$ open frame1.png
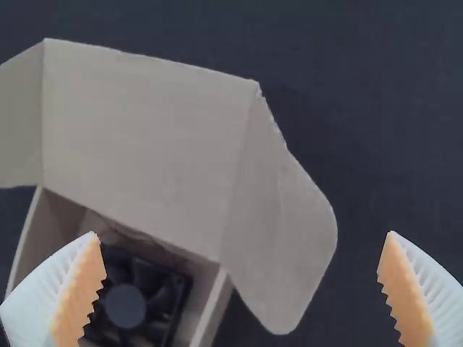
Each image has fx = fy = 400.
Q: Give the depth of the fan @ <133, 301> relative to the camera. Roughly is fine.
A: approximately 13 inches
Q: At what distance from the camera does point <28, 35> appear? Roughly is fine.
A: approximately 18 inches
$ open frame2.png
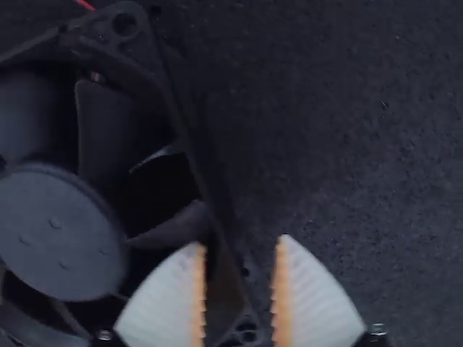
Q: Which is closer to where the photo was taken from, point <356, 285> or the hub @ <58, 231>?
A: the hub @ <58, 231>
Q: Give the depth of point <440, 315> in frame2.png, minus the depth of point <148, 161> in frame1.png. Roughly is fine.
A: -4 inches
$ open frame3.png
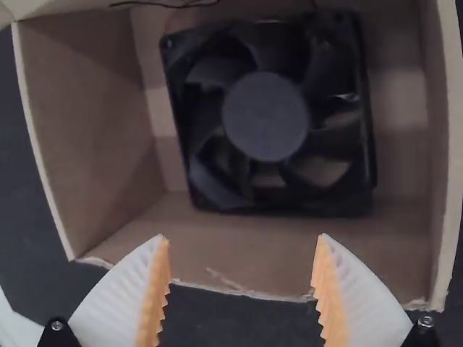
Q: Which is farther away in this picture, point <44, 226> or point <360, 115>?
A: point <44, 226>
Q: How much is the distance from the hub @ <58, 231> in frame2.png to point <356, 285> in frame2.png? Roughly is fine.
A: approximately 4 inches
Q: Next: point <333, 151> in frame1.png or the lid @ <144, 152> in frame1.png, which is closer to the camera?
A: the lid @ <144, 152> in frame1.png
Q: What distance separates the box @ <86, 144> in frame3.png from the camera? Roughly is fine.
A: approximately 7 inches
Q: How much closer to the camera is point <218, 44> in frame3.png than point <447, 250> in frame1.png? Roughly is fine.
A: 6 inches
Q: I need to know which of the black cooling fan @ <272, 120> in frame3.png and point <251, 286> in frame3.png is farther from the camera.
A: the black cooling fan @ <272, 120> in frame3.png
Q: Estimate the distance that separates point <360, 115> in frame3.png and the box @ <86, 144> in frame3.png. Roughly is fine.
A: approximately 5 inches
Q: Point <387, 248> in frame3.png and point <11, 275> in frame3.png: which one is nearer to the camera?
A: point <387, 248> in frame3.png
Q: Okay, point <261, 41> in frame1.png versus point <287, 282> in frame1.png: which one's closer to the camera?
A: point <287, 282> in frame1.png
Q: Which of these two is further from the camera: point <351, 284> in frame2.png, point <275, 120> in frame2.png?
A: point <351, 284> in frame2.png
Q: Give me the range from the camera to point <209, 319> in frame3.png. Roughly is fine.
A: approximately 11 inches
